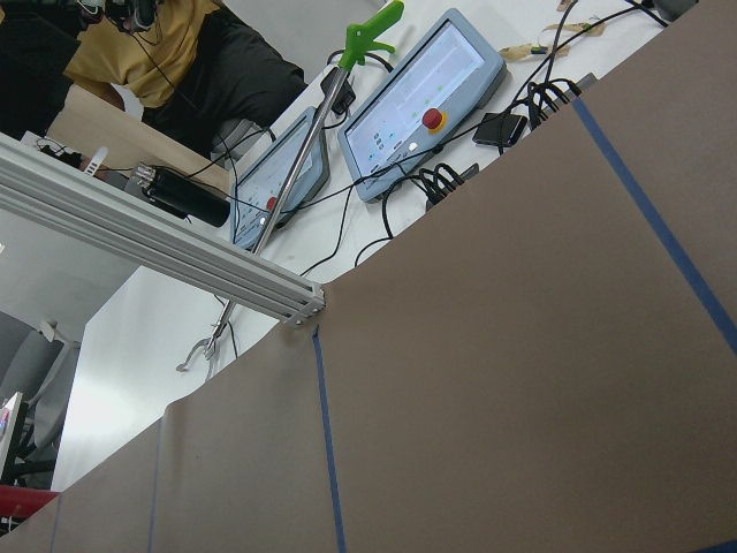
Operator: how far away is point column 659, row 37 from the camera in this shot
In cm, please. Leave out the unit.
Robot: 49.0
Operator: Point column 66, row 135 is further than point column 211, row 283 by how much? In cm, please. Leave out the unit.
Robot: 52.4
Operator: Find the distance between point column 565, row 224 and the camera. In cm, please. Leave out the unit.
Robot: 48.7
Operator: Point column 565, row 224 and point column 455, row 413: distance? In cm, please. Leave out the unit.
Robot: 20.2
